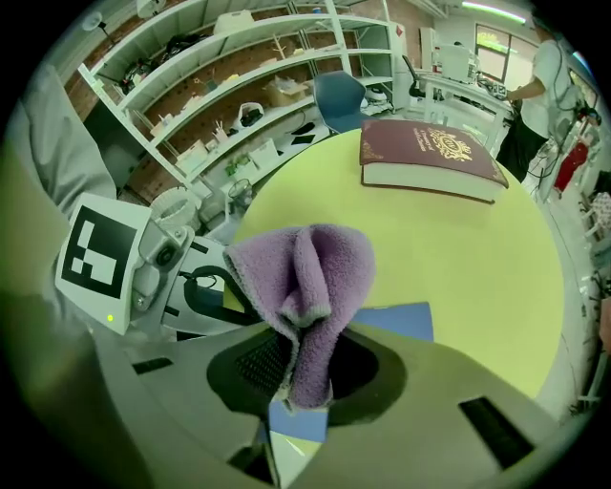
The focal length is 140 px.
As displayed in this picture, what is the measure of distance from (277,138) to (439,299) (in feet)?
7.123

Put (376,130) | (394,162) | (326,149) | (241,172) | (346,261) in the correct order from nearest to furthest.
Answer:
(346,261)
(394,162)
(376,130)
(326,149)
(241,172)

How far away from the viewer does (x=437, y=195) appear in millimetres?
167

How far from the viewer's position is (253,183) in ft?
4.459

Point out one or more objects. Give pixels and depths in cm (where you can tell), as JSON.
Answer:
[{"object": "blue chair", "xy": [339, 96]}, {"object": "blue cover", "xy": [395, 321], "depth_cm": 12.4}, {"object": "cloth", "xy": [310, 278], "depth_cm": 8.7}]

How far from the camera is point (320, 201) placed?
0.218 metres

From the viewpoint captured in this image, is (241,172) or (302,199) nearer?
(302,199)

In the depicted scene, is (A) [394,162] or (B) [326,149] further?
(B) [326,149]

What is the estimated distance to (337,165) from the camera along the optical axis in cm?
24.4

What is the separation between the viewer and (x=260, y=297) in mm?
79

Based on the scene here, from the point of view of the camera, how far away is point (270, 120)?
3.441 feet

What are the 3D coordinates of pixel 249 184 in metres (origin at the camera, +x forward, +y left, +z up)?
(1.228, 0.571, 0.572)

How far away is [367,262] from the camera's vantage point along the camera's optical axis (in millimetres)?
96

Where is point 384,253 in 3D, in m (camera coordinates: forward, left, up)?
(0.160, -0.088, -0.009)

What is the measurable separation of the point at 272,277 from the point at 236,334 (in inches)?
1.59

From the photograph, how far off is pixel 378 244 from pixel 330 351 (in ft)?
0.441

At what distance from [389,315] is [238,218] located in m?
1.288

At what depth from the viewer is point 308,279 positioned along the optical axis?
0.284 feet
